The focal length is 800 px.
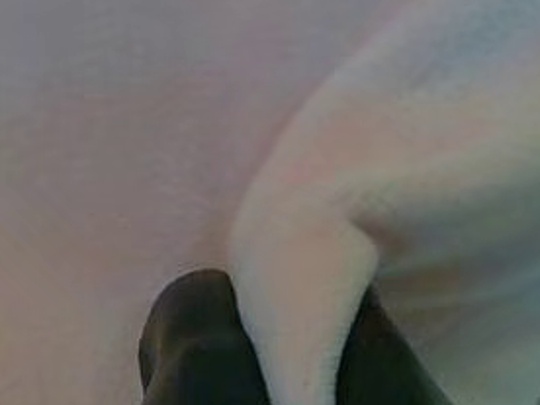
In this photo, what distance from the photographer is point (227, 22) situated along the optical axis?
0.350ft

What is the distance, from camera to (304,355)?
0.219 feet

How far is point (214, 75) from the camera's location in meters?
0.106

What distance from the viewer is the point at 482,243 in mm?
87

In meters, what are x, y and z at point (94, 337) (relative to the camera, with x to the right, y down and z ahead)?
(-0.023, 0.017, 0.099)

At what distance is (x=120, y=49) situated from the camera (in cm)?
10.8

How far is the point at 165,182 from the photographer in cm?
10.5

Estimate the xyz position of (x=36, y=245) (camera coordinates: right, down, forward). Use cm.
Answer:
(-3.1, 0.6, 10.4)

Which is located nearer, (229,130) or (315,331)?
(315,331)

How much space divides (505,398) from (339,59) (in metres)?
0.063

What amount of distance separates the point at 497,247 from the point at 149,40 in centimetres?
5.3

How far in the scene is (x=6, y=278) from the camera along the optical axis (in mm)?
102

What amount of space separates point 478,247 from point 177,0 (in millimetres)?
52

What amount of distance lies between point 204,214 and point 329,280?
1.38 inches

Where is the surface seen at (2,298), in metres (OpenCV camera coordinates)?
(-0.035, 0.013, 0.101)

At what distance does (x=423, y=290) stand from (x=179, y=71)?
0.044 metres

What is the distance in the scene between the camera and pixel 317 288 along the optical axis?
7.1 centimetres

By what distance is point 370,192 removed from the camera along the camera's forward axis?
8.0 centimetres

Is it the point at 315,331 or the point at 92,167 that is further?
the point at 92,167
